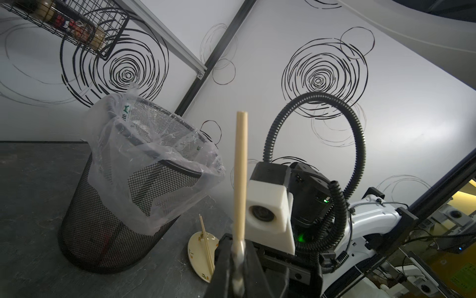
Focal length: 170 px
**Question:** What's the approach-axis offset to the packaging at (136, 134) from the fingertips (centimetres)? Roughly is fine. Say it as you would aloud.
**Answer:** fifteen centimetres

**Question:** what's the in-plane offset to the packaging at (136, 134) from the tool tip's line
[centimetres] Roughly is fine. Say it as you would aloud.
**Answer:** left thirteen centimetres and up zero centimetres

